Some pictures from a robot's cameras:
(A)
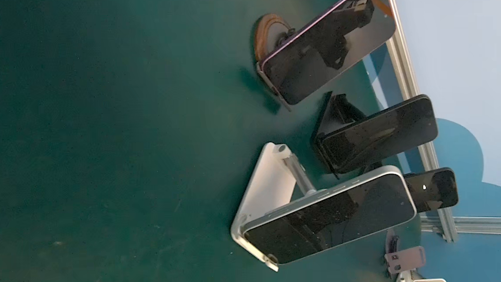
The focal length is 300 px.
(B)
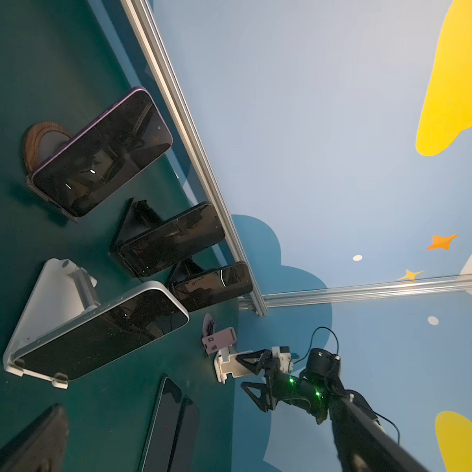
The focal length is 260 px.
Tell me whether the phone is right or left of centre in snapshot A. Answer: right
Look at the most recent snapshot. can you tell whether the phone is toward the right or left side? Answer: left
